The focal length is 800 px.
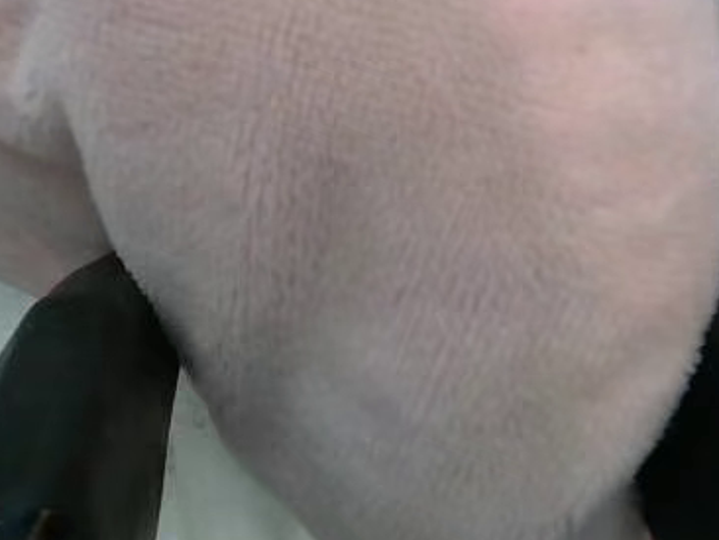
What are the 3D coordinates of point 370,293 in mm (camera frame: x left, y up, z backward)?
(-1, -2, -64)

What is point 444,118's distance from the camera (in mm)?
60

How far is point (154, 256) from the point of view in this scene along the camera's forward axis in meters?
0.07

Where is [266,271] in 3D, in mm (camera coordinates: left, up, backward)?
(8, 0, -65)

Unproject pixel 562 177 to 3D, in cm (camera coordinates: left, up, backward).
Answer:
(-1.5, 0.7, -6.0)

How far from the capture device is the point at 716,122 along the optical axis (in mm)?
67

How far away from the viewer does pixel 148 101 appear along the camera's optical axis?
63mm

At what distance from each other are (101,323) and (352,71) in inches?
1.14

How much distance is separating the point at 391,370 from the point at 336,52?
2.5cm

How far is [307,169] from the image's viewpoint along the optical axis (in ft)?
0.20

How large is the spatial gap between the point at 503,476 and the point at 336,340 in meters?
0.02

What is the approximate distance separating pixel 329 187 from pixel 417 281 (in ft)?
0.03

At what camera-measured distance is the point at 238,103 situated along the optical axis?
61mm

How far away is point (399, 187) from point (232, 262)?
0.051 ft

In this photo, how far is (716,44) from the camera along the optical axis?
0.07 m

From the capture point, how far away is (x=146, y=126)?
6.4cm

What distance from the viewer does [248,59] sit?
0.197 feet
